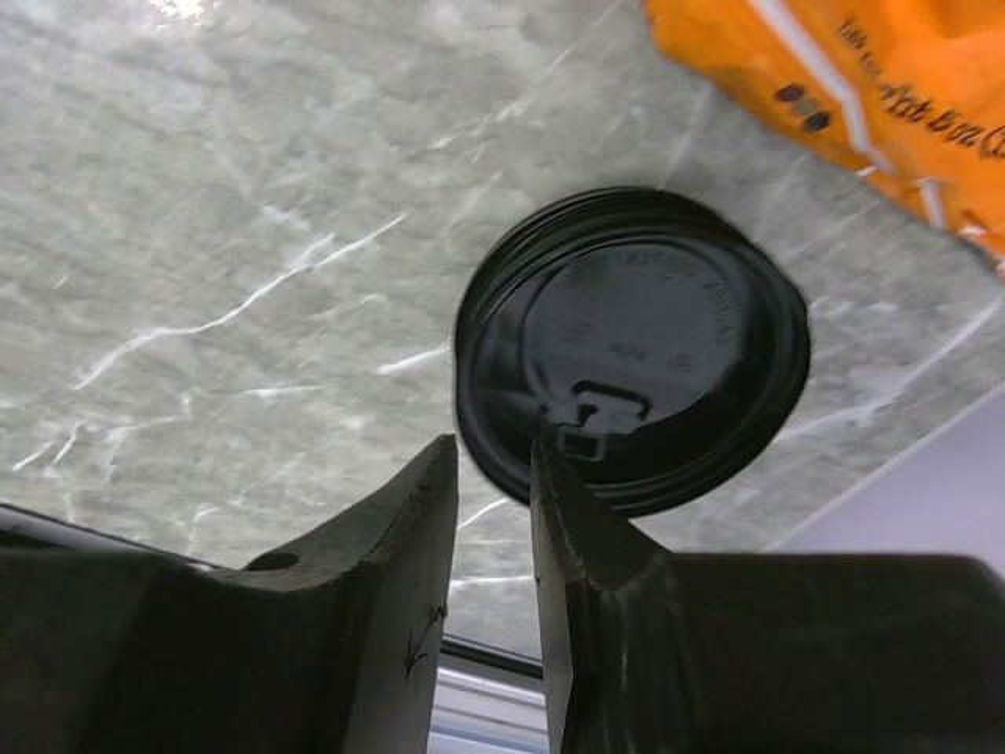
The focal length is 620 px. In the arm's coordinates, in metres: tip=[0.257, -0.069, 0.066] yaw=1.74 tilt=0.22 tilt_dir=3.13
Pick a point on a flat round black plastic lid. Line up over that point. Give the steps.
Flat round black plastic lid: pixel (644, 338)
Where the gripper would land: (492, 401)
Gap right in the image ≈ 0.041 m
Gap up in the image ≈ 0.013 m
Image right, in the arm's axes = (cos(yaw), sin(yaw)) = (cos(1.74), sin(1.74)) = (-0.168, 0.986)
Image up, in the arm's axes = (-sin(yaw), cos(yaw)) = (-0.986, -0.168)
Move = gap right * image right + gap up * image up = 0.041 * (-0.168, 0.986) + 0.013 * (-0.986, -0.168) = (-0.020, 0.038) m
Target = tip + move = (0.257, -0.069) + (-0.020, 0.038) = (0.237, -0.031) m
Distance to move = sqrt((-0.020)^2 + 0.038^2) = 0.043 m
Lined up to begin with (within 0.02 m)? 0.043 >= 0.02, so no
